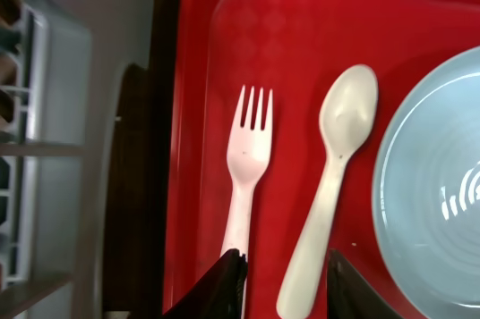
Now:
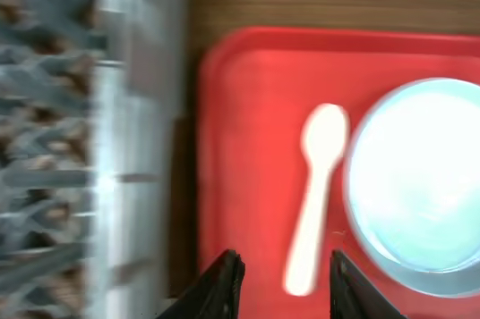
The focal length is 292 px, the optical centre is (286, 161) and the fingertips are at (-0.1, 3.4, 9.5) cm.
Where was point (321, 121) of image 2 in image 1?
[347, 90]
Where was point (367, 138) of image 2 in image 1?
[410, 119]
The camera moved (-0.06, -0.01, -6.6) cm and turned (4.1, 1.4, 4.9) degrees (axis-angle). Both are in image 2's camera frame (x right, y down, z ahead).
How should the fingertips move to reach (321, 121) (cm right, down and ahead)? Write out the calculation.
Same point in image 1: (347, 90)
Lens distortion: small, but the shift is too small to rely on once the turn is undone
Estimated depth ≈ 24.4 cm
Right of the camera = (x - centre x) * depth / focal length = (321 - 286) * 24.4 / 292 = 2.9 cm
Down from the camera = (y - centre y) * depth / focal length = (121 - 161) * 24.4 / 292 = -3.3 cm
From the fingertips = (right, down, depth) - fingertips = (2.9, -3.3, 24.4) - (-0.1, 3.4, 9.5) = (3.0, -6.7, 14.9) cm
Would the fingertips close on that exact spot? no
